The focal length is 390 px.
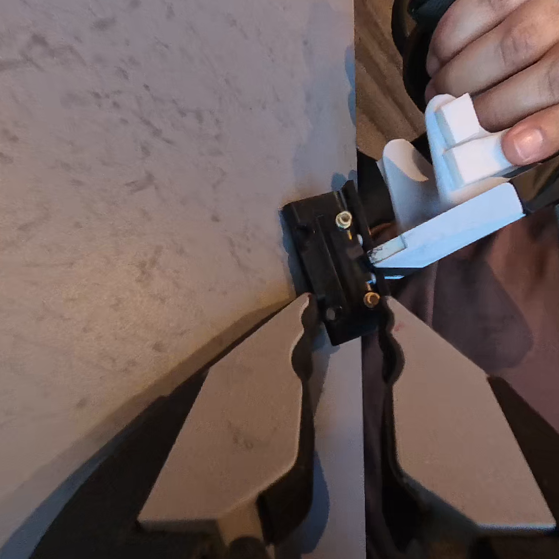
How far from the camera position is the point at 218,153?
0.466 feet

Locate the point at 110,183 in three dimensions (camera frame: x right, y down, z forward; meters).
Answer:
(-0.040, -0.022, 0.112)

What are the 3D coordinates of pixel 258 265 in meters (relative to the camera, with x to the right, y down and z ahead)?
(-0.006, -0.003, 0.143)

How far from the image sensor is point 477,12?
179 mm

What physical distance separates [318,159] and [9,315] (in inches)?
5.38

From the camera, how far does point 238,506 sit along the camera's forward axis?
63 millimetres

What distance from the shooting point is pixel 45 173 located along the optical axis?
0.101m

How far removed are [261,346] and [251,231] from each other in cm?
5.2

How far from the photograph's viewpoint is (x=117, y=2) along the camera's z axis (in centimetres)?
12.7

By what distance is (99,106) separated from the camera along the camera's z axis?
0.115 m

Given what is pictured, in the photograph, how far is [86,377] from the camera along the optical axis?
9.5 centimetres

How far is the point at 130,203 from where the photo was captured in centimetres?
11.4

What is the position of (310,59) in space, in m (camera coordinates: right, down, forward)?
(0.018, -0.100, 0.200)

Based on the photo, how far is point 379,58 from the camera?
82.57 inches
